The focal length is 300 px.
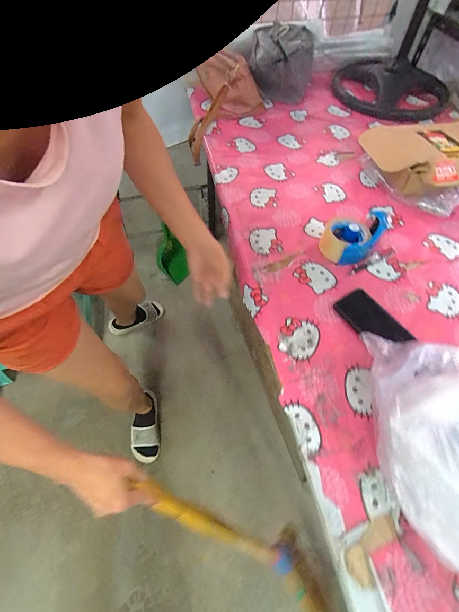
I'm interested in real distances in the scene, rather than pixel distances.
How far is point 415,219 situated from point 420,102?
0.71 m

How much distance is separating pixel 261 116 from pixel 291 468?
49.94 inches

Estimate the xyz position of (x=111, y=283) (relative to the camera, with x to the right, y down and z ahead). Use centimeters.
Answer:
(-27.6, -5.1, 71.0)

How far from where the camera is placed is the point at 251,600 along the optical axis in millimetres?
958

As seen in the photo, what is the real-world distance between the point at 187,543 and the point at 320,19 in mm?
1990

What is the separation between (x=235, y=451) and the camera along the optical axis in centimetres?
118.5

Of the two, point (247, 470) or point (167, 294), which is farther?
point (167, 294)

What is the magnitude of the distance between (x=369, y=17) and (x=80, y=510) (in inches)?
87.69

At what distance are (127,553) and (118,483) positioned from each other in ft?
2.83

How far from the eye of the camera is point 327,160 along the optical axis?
923mm

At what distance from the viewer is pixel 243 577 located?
98.8cm

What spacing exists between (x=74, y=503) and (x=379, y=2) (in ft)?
7.35

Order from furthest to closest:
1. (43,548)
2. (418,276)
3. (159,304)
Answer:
(159,304) → (43,548) → (418,276)

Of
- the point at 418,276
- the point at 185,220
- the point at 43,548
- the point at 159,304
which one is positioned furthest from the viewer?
the point at 159,304

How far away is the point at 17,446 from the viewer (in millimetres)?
359

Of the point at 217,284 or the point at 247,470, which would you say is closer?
the point at 217,284

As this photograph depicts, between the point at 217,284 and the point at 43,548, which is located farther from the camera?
the point at 43,548

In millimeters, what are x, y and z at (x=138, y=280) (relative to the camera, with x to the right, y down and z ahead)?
(-284, -80, 941)

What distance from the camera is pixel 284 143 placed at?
3.165 ft

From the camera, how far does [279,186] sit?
32.30 inches

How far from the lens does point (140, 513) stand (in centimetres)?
105.1

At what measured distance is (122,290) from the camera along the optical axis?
35.41 inches

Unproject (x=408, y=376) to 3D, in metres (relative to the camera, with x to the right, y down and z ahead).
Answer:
(0.243, 0.095, 0.411)
